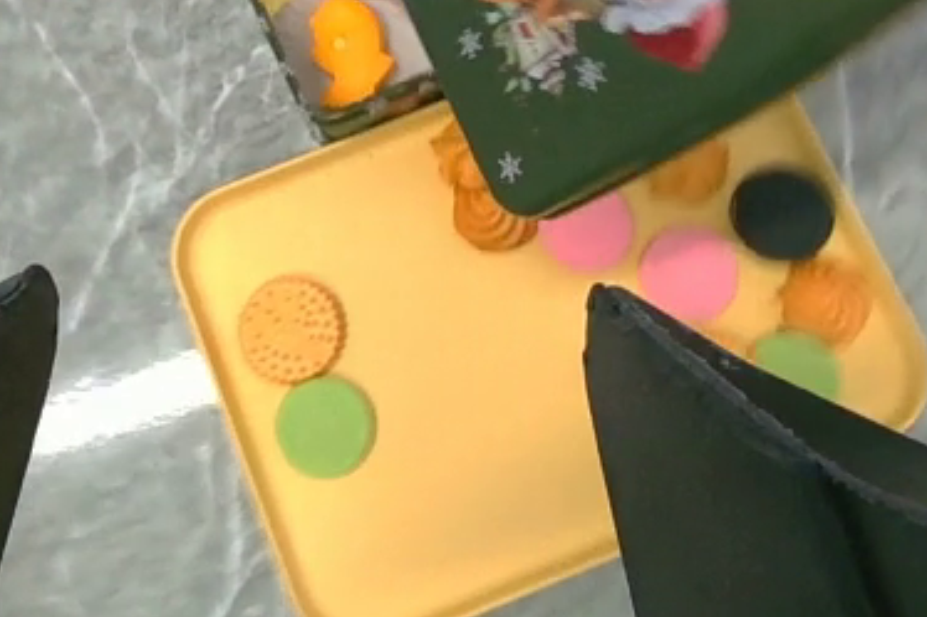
Query: Which direction word would mislead someone about where the green disc at (323,417) is relative to the pink disc at (588,241), left or right?
Result: Right
Query: With pixel columns counted from the left edge, is the green disc at (323,417)'s column minus the centre column negative or positive?
Result: Negative
Query: If the screen darkens row by row starting at the top, which of the pink disc at (588,241) or the green disc at (323,417) goes dark first?
Result: The pink disc
